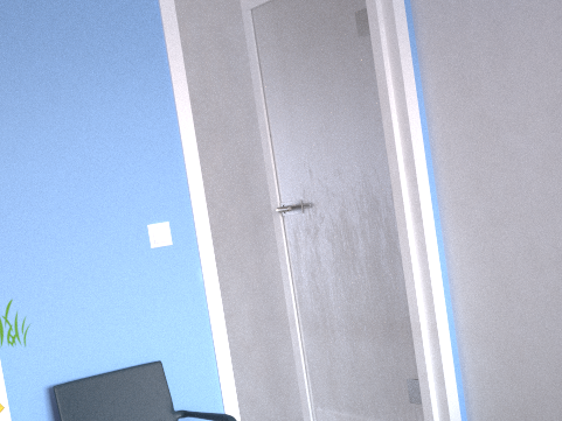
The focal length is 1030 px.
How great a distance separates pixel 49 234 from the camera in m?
3.32

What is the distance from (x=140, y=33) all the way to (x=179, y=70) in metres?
0.18

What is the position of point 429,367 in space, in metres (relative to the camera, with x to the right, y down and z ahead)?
(0.60, 0.63, 4.14)

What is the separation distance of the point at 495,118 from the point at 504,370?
3.11 feet

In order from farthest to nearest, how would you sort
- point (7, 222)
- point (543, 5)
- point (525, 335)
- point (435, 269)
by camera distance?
point (435, 269)
point (525, 335)
point (543, 5)
point (7, 222)

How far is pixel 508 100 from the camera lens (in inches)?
147

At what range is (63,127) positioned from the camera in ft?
11.1

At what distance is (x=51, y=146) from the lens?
3347mm

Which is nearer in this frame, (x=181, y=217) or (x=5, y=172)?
(x=5, y=172)

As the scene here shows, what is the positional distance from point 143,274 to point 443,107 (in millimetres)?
1361

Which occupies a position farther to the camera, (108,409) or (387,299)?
(387,299)

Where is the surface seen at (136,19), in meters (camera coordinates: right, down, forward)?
(-0.49, -0.64, 3.53)

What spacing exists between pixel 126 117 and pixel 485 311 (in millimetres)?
1552

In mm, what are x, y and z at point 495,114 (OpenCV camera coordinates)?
(772, -341, 3788)

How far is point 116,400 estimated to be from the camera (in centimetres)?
332

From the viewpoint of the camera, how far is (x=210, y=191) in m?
5.80

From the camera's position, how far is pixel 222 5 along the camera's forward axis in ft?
17.7

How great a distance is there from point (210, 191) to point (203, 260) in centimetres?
224

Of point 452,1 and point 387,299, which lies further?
point 387,299

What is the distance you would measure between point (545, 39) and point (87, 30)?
59.8 inches

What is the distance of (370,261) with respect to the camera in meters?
4.35

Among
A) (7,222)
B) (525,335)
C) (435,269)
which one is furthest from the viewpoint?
(435,269)

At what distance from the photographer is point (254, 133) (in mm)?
5296
